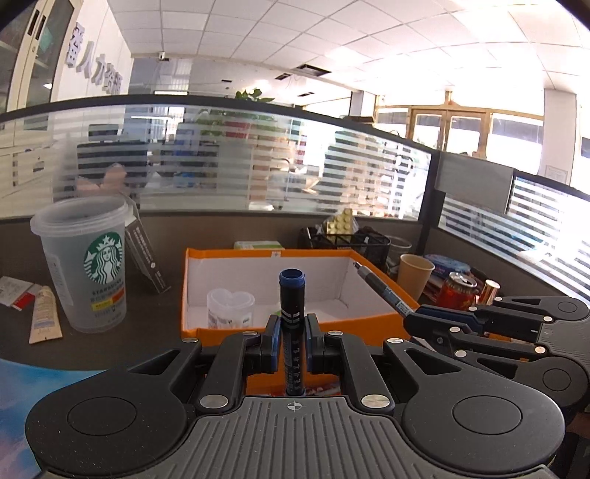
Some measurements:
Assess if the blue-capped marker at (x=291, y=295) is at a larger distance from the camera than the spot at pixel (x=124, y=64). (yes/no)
No
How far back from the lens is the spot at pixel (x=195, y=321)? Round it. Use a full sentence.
Relative to the camera, the spot at pixel (x=195, y=321) sits at a depth of 0.4 metres.
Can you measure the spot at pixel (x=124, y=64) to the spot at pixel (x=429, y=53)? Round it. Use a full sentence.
As the crow flies, the spot at pixel (x=124, y=64) to the spot at pixel (x=429, y=53) is 4.3 metres.
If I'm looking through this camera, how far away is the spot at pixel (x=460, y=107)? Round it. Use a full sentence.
The z-distance from the camera to the spot at pixel (x=460, y=107) is 3.4 metres.
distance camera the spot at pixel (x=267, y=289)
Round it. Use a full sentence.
The camera sees the spot at pixel (x=267, y=289) at a depth of 0.5 metres.
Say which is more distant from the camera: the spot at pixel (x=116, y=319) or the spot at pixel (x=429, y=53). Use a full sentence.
Of the spot at pixel (x=116, y=319) and the spot at pixel (x=429, y=53), the more remote from the camera is the spot at pixel (x=429, y=53).
